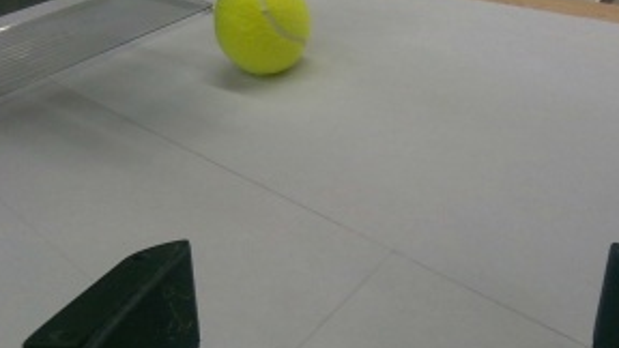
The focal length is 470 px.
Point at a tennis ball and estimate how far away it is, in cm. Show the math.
Location: (263, 20)
Edge pixels: (216, 29), (308, 29)
Apparent span = 308 − 216 = 92 px
Real span ≈ 6.2 cm
Distance = focal length × real span / apparent span = 470 × 6.2 / 92 = 31.7 cm
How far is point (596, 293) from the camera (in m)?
0.186
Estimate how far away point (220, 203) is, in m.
0.245
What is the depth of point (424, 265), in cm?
20.3
